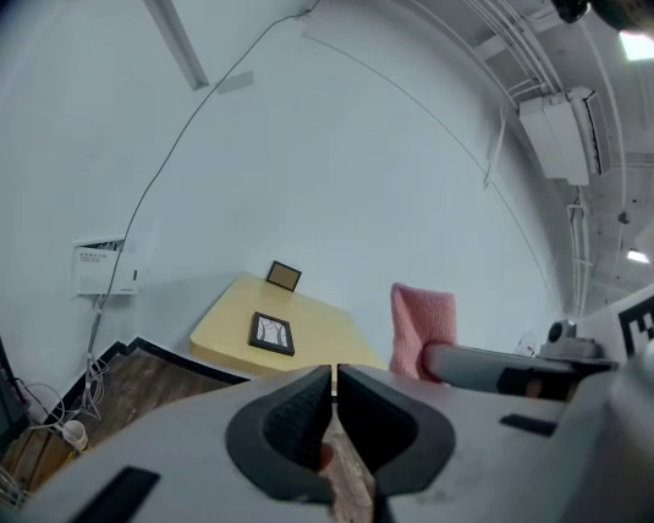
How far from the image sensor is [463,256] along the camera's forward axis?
3.803 feet

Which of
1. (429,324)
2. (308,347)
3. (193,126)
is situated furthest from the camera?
(193,126)

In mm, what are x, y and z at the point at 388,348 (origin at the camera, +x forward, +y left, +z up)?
(1130, -412, -588)

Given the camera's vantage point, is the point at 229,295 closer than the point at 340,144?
Yes

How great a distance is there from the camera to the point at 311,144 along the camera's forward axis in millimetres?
827

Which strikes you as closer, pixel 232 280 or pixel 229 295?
pixel 229 295

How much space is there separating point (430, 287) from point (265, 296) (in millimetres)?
1029

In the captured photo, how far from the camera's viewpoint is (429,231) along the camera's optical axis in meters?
1.053

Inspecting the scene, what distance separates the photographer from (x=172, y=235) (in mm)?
740

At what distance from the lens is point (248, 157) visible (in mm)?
771

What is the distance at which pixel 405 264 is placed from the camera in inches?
41.22

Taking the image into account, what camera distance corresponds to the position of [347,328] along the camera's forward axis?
2.564 ft

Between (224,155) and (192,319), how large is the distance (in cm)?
83.3

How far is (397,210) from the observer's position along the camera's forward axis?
0.984 metres

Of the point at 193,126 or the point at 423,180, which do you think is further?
the point at 423,180

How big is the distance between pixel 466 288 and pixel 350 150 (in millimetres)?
1293

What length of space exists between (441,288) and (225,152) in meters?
1.517

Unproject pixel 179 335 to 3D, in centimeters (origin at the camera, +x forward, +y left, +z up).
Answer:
(81.0, 81.3, -39.6)

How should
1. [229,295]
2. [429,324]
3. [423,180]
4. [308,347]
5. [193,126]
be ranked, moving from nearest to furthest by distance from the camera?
[429,324], [308,347], [229,295], [193,126], [423,180]

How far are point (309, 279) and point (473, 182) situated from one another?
134.7 cm

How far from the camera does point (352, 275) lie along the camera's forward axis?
983 millimetres

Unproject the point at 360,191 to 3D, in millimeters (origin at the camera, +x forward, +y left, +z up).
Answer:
(919, -169, 366)

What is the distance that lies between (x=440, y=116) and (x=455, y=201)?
59.4 centimetres
